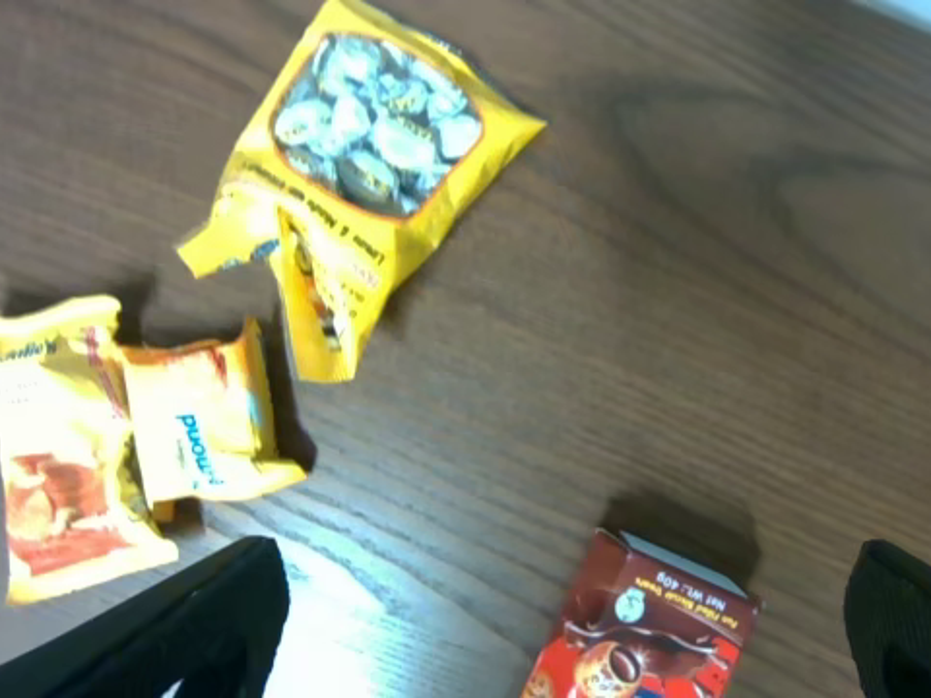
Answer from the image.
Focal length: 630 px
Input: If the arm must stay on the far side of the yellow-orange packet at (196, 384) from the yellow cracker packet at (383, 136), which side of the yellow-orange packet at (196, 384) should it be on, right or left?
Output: Left.
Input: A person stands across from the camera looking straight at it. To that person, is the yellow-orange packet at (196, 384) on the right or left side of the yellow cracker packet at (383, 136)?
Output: Right.
